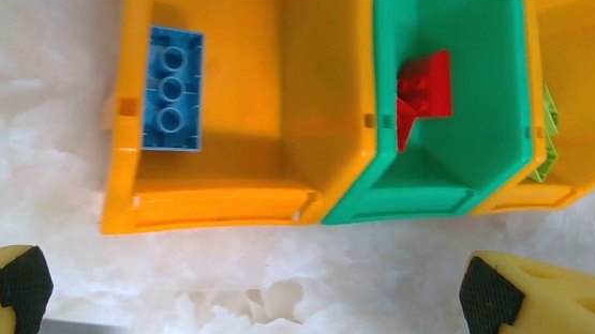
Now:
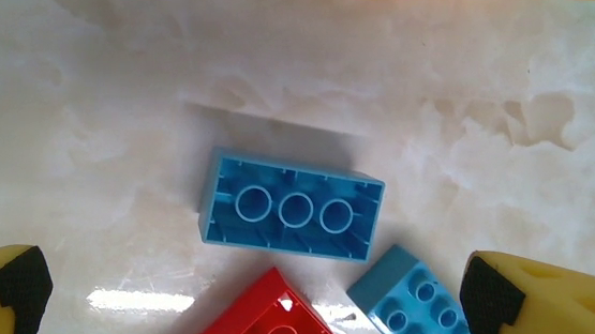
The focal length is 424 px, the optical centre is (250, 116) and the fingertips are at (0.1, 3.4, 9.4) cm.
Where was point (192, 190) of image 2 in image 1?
out of view
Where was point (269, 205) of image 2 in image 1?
out of view
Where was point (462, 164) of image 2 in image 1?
out of view
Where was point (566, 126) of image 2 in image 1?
[297, 305]
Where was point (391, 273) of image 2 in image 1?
out of view
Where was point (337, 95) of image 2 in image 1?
[104, 295]
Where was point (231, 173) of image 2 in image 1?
out of view
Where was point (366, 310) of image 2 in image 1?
out of view
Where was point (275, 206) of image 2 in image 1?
out of view
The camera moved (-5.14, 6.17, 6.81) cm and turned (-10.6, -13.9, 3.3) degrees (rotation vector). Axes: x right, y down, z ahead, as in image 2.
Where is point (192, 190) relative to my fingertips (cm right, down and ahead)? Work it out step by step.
Same point in image 1: out of view, so can't triangulate
Depth by eye ≈ 16.7 cm
Right of the camera = (x − centre x) × depth ÷ focal length = (192 − 250) × 16.7 ÷ 424 = -2.3 cm
Down from the camera = (y − centre y) × depth ÷ focal length = (190 − 116) × 16.7 ÷ 424 = 2.9 cm
Offset = (right, down, depth) − fingertips = (-2.3, 2.9, 16.7) − (0.1, 3.4, 9.4) = (-2.4, -0.5, 7.3) cm
Between the fingers? no
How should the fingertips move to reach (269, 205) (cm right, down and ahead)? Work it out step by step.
Same point in image 1: out of view, so can't triangulate
Depth by eye ≈ 14.9 cm
Right of the camera = (x − centre x) × depth ÷ focal length = (269 − 250) × 14.9 ÷ 424 = 0.7 cm
Down from the camera = (y − centre y) × depth ÷ focal length = (205 − 116) × 14.9 ÷ 424 = 3.1 cm
Offset = (right, down, depth) − fingertips = (0.7, 3.1, 14.9) − (0.1, 3.4, 9.4) = (0.6, -0.3, 5.5) cm
Between the fingers? no
